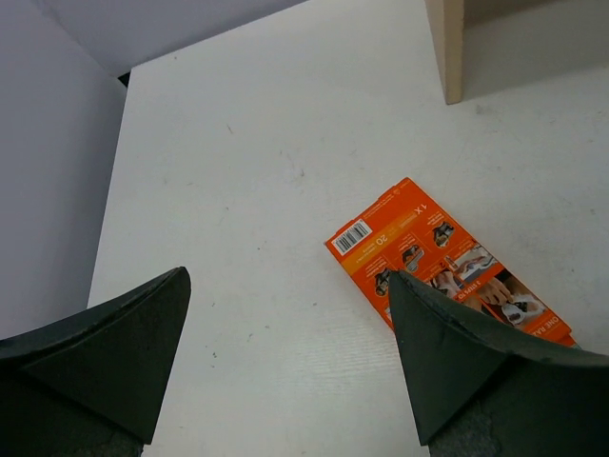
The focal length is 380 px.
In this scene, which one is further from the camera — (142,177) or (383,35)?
(142,177)

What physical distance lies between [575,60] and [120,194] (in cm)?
54.2

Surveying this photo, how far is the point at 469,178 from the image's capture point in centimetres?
34.5

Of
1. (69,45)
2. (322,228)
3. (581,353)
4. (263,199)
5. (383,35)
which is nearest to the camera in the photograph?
(581,353)

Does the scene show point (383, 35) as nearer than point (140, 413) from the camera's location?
No

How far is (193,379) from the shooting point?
0.367 meters

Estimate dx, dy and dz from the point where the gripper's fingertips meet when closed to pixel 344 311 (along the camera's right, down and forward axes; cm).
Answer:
(4.3, 5.4, 19.0)

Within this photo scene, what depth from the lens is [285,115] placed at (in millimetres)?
454

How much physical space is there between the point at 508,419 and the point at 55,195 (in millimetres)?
565

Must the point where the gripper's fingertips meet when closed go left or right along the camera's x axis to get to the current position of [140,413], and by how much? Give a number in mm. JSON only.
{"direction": "left", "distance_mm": 40}

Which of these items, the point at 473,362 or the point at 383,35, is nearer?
the point at 473,362

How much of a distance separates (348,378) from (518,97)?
308mm

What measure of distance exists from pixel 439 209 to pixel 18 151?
1.611 ft

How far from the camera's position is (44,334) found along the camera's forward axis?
0.081 meters

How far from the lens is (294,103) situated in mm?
457

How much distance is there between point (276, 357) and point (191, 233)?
0.180 meters

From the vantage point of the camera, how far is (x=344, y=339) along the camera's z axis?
1.083 ft

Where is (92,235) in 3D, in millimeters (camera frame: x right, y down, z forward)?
(-301, 4, 532)

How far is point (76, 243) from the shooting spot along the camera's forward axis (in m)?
0.506

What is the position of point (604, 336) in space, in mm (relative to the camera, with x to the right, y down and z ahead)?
(218, 75, 266)

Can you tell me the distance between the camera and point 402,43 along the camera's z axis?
0.433 metres

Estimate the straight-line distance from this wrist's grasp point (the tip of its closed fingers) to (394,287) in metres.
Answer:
0.041

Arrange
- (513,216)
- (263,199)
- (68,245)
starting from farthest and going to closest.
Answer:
1. (68,245)
2. (263,199)
3. (513,216)

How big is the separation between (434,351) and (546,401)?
46mm

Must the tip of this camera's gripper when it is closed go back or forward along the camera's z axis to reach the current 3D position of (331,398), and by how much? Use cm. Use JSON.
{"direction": "forward", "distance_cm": 16.6}

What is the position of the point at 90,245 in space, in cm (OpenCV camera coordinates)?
(-30.0, 1.7, 52.7)

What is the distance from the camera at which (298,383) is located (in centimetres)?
33.0
